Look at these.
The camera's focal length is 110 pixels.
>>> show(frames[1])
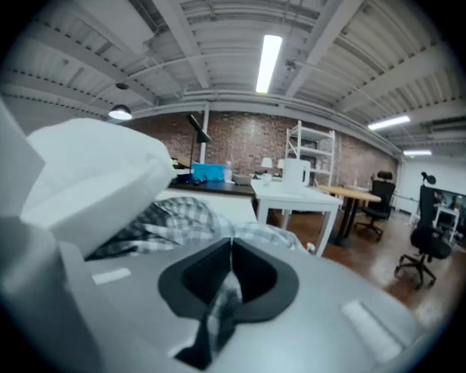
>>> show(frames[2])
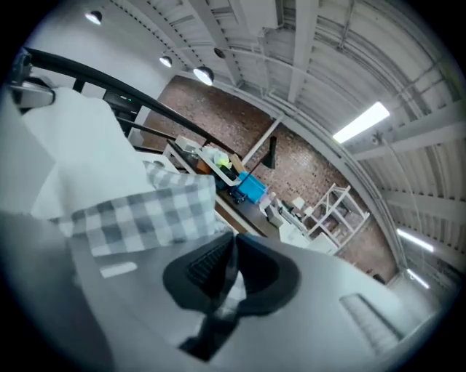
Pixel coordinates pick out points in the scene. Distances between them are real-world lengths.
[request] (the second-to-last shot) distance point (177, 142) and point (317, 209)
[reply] They're about 3.33m apart.
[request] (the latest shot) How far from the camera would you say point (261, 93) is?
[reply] That's 2.22m.
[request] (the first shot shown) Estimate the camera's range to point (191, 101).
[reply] The camera is 2.50m from point (191, 101).
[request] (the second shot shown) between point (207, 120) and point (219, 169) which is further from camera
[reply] Point (207, 120) is farther.
